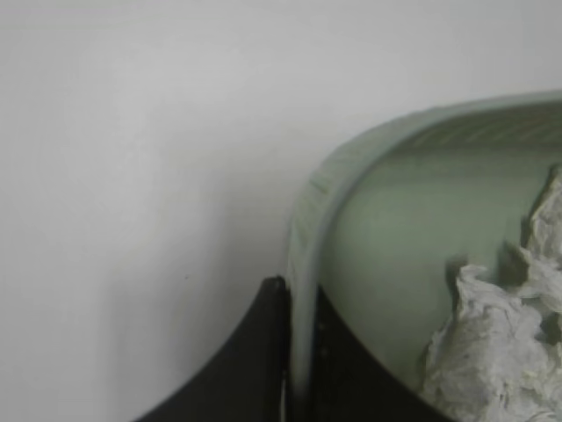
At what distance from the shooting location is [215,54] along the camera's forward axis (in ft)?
0.625

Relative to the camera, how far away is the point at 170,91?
18.8 cm

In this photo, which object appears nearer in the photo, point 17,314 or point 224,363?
point 224,363

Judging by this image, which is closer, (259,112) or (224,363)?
(224,363)

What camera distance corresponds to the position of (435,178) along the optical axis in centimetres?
17.7

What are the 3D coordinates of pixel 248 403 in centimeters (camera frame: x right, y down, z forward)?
(-0.5, 3.0, 6.4)

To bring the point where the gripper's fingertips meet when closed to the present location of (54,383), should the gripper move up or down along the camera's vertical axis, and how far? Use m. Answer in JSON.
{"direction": "down", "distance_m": 0.045}

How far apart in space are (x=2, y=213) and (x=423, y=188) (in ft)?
0.565

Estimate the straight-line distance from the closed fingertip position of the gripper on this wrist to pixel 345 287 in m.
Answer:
0.055

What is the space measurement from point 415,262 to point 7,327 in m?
0.168

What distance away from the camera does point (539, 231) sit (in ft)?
0.598

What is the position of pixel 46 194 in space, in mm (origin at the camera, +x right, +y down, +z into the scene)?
(-99, -2, 181)

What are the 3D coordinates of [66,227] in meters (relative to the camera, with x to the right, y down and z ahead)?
(-0.092, 0.012, 0.183)

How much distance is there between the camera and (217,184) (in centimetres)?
19.3

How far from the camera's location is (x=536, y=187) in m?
0.186

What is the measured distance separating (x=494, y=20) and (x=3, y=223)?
9.52 inches

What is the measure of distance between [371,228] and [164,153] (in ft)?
0.309

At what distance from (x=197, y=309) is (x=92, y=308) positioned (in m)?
0.044

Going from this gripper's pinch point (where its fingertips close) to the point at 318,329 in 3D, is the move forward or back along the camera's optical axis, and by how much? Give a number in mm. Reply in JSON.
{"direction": "back", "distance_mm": 31}

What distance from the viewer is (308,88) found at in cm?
19.8

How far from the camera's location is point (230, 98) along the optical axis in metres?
0.192

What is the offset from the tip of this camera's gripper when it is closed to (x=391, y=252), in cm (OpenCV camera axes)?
(4.1, -1.1, 5.3)

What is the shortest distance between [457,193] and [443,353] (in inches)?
2.54

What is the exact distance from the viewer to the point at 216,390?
0.068 m

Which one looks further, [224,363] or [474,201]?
[474,201]
